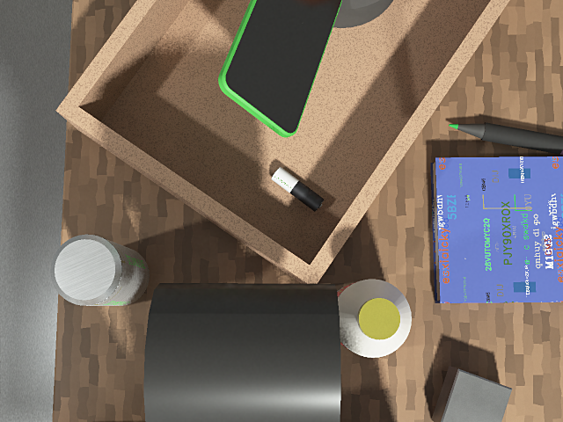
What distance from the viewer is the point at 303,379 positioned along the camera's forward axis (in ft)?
1.436

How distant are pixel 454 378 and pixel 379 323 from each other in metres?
0.142

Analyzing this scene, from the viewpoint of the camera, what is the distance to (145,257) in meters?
0.729

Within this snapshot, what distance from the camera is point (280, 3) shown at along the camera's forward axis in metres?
0.648

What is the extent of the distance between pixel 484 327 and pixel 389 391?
0.103 metres

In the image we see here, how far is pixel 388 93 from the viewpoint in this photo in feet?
2.440

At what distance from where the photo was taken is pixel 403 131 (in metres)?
0.666

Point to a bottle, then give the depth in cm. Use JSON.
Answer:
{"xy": [373, 317], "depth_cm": 57.8}

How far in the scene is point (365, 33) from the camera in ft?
2.463

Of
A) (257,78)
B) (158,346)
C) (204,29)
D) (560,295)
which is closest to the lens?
(158,346)

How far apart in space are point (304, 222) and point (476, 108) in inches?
7.57

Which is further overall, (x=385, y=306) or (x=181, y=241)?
(x=181, y=241)

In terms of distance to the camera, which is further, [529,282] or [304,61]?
[529,282]

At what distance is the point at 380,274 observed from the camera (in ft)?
2.384

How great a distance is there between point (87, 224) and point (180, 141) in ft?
0.374

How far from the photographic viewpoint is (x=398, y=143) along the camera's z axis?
66.5cm

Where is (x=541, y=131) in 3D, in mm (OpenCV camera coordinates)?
(240, -74, 743)

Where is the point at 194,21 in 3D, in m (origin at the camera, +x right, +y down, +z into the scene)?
(-0.081, -0.178, 0.752)
